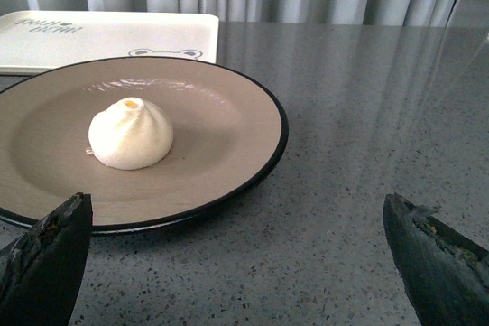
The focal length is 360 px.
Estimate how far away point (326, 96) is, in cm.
39.6
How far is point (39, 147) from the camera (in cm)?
25.4
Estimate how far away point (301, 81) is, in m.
0.431
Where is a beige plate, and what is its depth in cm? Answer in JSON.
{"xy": [218, 138], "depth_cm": 26.8}
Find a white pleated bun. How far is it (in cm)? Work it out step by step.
Location: (131, 136)
Opposite edges: (96, 156), (165, 114)
Size in pixels = √((165 - 96)² + (156 - 114)²) = 81 px
Actual size ≈ 5.4 cm
Depth = focal length × actual size / size in pixels = 360 × 5.4 / 81 = 24.0 cm
